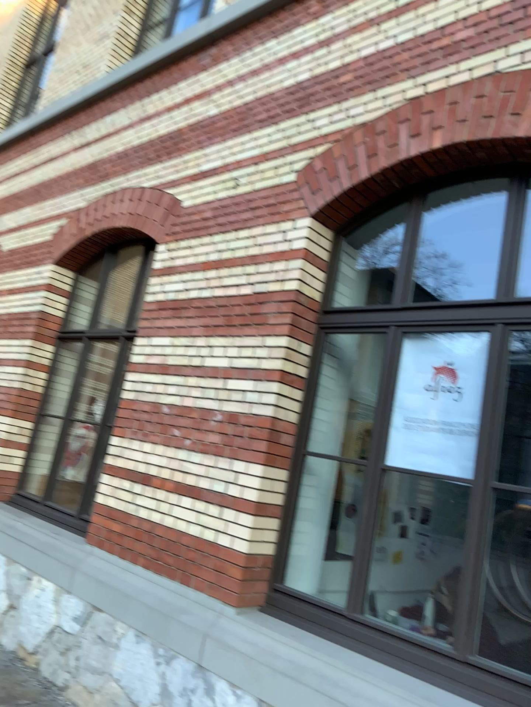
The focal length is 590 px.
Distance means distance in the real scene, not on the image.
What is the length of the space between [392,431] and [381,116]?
5.98 feet

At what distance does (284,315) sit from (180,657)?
200 centimetres

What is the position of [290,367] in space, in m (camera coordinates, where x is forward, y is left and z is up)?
(3.55, -0.16, -0.13)

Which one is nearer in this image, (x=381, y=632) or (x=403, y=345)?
(x=381, y=632)

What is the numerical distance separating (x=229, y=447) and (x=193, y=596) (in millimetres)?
863

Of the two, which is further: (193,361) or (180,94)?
(180,94)

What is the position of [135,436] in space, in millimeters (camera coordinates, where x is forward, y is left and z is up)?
(4070, 895, -628)

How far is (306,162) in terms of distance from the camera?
3.73 metres

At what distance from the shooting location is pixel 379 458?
3145 millimetres

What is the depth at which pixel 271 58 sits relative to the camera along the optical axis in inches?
168

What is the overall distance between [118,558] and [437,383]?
2319 mm

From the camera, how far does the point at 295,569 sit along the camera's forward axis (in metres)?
3.79

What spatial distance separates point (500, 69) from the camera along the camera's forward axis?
117 inches

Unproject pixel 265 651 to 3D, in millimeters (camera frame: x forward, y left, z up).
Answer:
(2854, -5, -1490)

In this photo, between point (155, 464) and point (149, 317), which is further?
point (149, 317)

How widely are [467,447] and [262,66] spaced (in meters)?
3.10

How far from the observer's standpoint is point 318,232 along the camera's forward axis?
373 cm

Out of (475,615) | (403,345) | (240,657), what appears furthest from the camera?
(403,345)

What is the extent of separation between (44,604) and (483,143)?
402 centimetres

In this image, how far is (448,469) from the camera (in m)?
2.89

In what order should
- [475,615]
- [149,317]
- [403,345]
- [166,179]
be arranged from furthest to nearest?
[166,179] → [149,317] → [403,345] → [475,615]

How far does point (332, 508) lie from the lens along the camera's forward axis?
168 inches

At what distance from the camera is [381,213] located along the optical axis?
383cm
